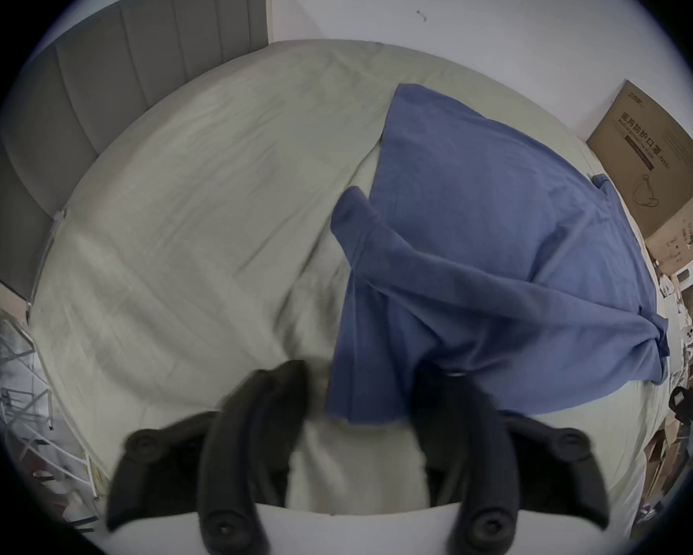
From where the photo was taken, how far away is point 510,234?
0.542 feet

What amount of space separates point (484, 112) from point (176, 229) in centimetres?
43.2

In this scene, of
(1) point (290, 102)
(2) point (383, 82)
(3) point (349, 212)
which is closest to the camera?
(3) point (349, 212)

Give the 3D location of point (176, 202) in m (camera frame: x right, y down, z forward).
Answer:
(-0.135, -0.058, 0.133)

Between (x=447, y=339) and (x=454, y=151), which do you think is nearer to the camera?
(x=447, y=339)

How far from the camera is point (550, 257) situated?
0.501ft

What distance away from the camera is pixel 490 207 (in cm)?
18.3

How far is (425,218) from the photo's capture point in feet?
0.52

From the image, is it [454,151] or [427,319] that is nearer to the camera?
[427,319]

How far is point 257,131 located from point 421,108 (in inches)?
7.55

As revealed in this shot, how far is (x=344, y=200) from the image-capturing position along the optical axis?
5.36 inches

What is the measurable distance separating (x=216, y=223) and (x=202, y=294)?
1.91 inches

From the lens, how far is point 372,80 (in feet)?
0.80

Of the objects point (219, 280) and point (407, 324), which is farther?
point (407, 324)

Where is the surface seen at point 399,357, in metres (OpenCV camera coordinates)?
(0.034, 0.052, 0.133)

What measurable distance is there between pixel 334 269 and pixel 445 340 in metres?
0.09

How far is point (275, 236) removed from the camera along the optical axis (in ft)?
0.41

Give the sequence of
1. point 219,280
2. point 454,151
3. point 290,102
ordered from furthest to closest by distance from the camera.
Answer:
1. point 290,102
2. point 454,151
3. point 219,280

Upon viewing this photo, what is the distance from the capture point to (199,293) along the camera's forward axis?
108mm

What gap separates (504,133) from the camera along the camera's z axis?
204mm

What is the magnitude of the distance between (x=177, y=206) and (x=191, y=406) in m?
0.14

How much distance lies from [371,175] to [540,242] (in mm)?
180

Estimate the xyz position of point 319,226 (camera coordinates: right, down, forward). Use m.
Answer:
(-0.016, -0.030, 0.128)
